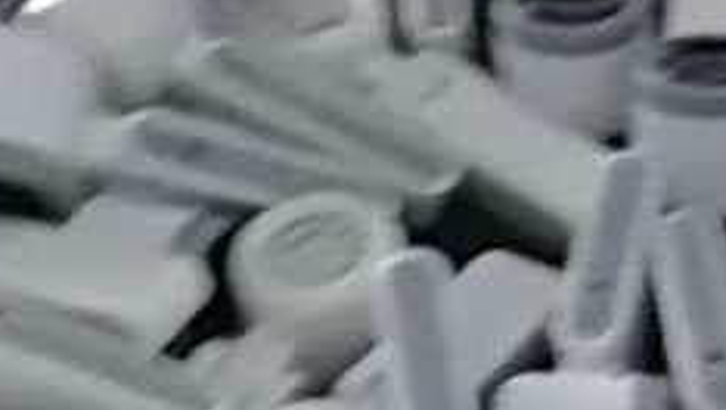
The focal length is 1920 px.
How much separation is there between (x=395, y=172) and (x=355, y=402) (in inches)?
4.28

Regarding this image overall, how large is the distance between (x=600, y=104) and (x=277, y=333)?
152 millimetres

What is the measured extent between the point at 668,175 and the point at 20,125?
23.1 centimetres

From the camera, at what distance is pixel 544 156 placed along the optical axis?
2.399 ft

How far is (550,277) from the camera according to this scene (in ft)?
2.144

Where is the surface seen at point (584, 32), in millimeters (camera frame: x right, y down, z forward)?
(81, -63, 702)

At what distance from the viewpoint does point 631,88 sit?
69.3cm

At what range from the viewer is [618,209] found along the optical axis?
2.168 feet

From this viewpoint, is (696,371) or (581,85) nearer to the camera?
(696,371)

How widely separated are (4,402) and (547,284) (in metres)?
0.183

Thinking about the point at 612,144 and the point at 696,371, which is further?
the point at 612,144

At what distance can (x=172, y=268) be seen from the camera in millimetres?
630

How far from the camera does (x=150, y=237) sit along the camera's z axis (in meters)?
0.648

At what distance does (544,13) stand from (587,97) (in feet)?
0.118

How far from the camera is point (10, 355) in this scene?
59.4 centimetres

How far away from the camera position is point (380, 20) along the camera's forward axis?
75.1 centimetres

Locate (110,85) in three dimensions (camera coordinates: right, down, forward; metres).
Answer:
(-0.089, -0.042, 0.684)

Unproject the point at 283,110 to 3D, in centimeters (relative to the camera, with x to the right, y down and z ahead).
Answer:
(-2.9, -3.4, 70.1)

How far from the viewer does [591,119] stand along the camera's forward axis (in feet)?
2.345
